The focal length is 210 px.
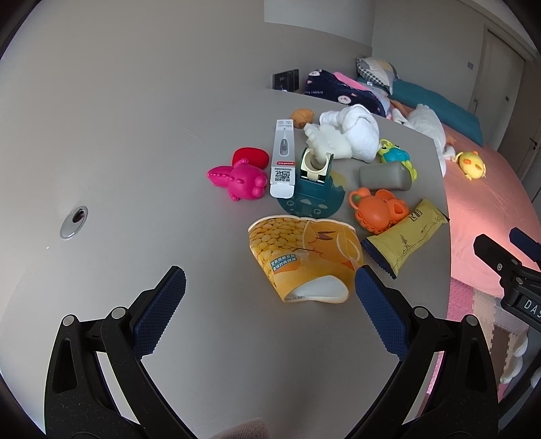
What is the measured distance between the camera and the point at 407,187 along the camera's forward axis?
232mm

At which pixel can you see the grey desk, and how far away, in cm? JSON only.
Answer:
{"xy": [117, 151], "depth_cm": 27.1}

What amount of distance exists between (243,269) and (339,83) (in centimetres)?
71.5

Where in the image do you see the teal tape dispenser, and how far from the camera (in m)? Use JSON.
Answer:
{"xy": [312, 188], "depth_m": 0.227}

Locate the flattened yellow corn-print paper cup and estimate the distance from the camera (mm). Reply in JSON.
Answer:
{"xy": [304, 260], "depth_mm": 138}

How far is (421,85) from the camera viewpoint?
182.0 centimetres

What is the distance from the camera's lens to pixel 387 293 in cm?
7.7

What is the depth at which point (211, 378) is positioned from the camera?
0.113m

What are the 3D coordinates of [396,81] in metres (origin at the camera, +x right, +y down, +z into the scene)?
(1.148, -1.231, 1.369)

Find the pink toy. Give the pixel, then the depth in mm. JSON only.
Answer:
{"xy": [238, 178], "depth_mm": 202}

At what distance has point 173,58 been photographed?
0.871ft

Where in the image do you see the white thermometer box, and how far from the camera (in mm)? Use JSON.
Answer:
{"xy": [284, 158], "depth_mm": 234}

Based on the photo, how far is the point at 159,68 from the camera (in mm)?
256

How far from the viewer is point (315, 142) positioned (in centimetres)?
25.2

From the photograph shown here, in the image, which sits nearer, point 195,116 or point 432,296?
point 432,296

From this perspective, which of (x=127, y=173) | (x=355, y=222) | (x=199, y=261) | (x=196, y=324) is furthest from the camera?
(x=127, y=173)

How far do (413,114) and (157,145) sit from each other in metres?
1.266

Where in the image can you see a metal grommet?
[73,222]

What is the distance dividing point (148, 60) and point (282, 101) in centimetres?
32.2

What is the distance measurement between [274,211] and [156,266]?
0.435ft

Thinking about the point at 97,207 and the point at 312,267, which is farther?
the point at 97,207

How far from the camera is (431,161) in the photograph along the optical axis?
30.3cm

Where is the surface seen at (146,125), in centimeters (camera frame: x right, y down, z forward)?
(-22.3, -16.2, 29.9)
